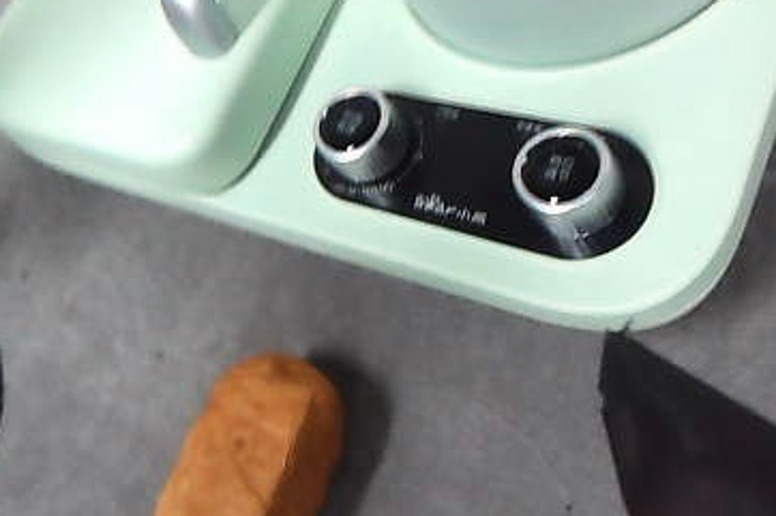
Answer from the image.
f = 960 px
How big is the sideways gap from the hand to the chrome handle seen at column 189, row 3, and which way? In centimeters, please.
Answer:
left: 4.5 cm
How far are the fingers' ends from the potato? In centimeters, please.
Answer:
24.7 cm
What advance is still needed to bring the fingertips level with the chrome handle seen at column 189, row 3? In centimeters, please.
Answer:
27.5 cm
